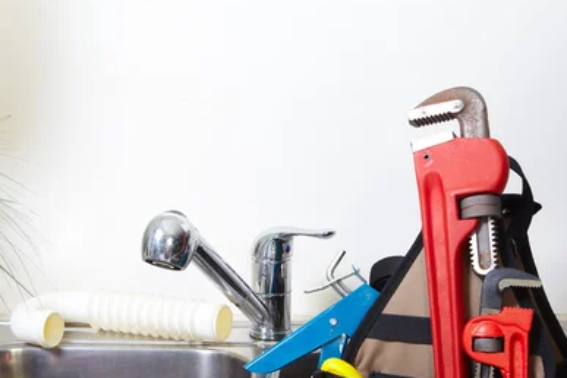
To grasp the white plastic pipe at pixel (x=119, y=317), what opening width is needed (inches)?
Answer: 2.2 in
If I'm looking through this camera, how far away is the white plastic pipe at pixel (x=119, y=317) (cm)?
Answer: 138.7 cm
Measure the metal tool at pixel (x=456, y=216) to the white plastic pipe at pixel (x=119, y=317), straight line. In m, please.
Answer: 0.559 m
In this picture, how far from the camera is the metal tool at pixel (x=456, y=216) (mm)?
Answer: 1035 mm
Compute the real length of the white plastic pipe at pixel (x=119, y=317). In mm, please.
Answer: 314 mm
